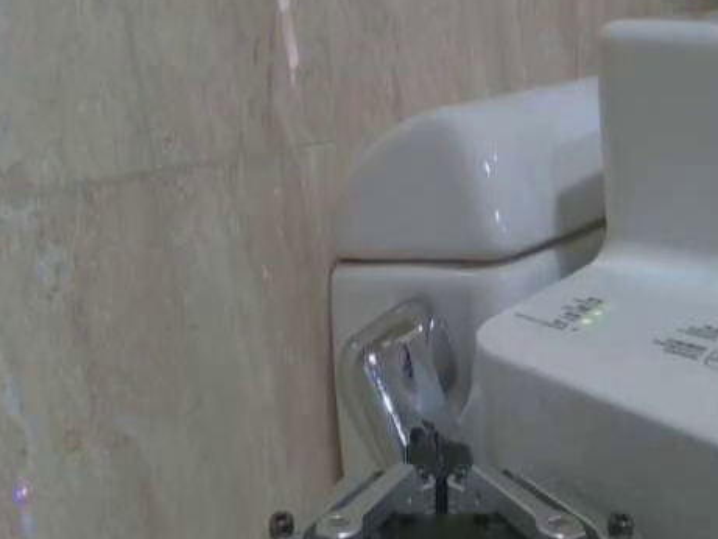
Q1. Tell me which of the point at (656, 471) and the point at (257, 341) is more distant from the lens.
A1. point at (257, 341)

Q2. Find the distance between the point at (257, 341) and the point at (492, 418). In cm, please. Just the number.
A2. 17.7

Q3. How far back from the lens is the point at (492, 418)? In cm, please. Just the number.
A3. 16.9

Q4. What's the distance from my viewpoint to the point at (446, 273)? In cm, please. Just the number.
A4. 25.8

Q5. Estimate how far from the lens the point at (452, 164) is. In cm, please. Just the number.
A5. 25.7

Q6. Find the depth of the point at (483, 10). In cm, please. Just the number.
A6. 46.0

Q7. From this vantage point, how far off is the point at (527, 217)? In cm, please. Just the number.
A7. 24.6

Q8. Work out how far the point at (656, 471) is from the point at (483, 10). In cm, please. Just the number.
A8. 40.0

